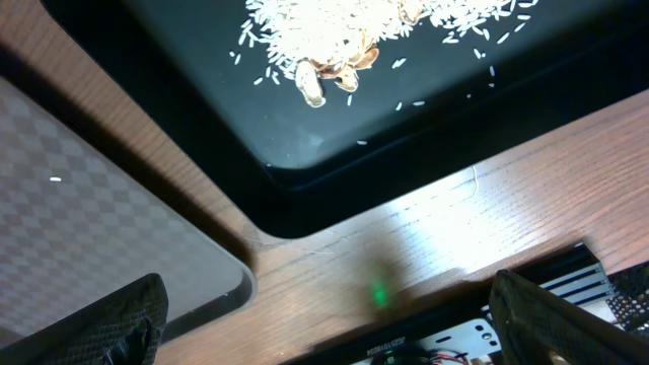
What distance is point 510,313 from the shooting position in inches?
3.17

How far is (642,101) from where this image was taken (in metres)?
0.20

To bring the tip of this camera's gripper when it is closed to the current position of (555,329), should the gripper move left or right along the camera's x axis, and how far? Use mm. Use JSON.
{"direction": "right", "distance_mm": 48}

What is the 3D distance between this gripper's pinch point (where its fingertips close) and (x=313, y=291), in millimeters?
231

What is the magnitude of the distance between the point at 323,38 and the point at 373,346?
309mm

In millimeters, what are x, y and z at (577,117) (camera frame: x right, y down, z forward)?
(125, -31, 159)

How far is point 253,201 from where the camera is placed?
208mm

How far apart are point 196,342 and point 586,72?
42.0cm

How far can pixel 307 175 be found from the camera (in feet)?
0.76

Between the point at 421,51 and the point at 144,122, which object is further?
the point at 144,122

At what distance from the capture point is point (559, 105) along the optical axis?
169 millimetres

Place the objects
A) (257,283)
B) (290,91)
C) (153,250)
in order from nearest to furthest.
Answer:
(290,91) → (153,250) → (257,283)

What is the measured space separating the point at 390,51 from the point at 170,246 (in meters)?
0.23

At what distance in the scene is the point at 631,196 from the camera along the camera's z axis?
24.4 cm

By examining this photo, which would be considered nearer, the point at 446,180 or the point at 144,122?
the point at 144,122

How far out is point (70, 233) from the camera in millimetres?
265

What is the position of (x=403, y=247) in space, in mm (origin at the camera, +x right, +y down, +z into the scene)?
(69, 56, 278)

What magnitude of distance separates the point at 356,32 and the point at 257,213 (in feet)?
0.39

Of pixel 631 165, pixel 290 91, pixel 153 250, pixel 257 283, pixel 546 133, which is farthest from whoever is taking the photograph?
pixel 257 283

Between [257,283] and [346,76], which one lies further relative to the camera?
[257,283]

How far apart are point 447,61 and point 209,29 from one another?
0.13 m

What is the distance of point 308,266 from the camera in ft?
0.96

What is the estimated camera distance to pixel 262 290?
31.5cm

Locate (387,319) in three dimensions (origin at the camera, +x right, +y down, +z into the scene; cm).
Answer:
(7.0, 14.6, 34.5)

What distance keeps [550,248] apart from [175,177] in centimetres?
31.0

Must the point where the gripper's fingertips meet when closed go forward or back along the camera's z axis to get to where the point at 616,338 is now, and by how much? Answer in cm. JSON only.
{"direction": "back", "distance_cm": 3.7}

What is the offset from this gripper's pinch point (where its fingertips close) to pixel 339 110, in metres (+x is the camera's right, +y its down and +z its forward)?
(0.011, -0.078, 0.107)
